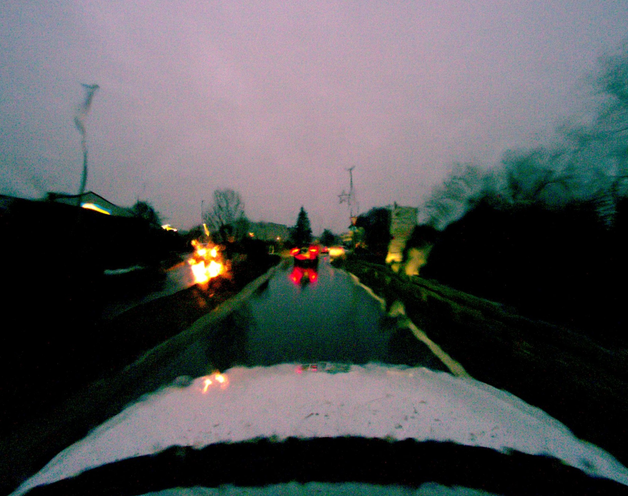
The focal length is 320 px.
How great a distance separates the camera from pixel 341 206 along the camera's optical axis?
1088 inches

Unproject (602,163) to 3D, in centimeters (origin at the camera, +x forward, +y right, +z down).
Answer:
(787, 725, -208)

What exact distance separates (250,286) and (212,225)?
2.80 m

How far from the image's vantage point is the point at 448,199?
15.5 m

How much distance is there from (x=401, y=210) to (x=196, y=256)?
814 inches

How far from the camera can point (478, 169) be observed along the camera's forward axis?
14250 mm

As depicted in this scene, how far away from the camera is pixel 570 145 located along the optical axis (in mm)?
7733

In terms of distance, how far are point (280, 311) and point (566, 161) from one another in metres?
7.61

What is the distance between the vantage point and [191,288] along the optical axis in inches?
389

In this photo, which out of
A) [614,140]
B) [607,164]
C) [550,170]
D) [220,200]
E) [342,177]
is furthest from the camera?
[342,177]

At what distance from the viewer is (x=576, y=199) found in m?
7.94

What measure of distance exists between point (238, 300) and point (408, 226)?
24.5 ft

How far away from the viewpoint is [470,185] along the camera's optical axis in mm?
14759

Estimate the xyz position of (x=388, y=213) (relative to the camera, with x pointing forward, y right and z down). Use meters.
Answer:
(12.72, 2.94, -1.37)

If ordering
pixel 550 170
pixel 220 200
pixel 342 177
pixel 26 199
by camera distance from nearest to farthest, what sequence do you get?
pixel 550 170 < pixel 220 200 < pixel 26 199 < pixel 342 177

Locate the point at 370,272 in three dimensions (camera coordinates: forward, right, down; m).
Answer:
(16.34, 2.86, 1.23)

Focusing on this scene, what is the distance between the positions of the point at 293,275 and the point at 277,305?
1639 centimetres

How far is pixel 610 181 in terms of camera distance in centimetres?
794

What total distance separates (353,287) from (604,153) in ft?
70.0

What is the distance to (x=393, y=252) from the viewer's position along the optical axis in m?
12.8

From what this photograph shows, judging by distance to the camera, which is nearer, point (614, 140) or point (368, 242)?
point (614, 140)

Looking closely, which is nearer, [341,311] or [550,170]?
[550,170]

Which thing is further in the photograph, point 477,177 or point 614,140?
point 477,177
